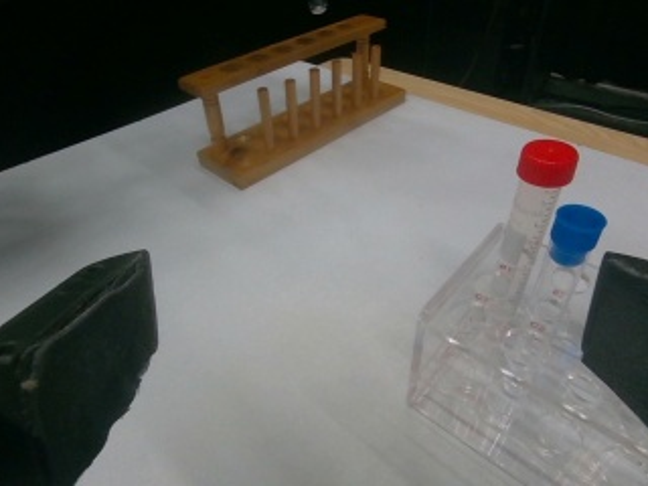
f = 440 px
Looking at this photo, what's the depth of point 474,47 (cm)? 148.6 cm
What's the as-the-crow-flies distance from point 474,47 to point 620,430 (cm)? 157.9 cm
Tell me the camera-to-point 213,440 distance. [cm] 22.0 cm
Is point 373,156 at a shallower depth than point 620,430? No
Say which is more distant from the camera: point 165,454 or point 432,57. Point 432,57
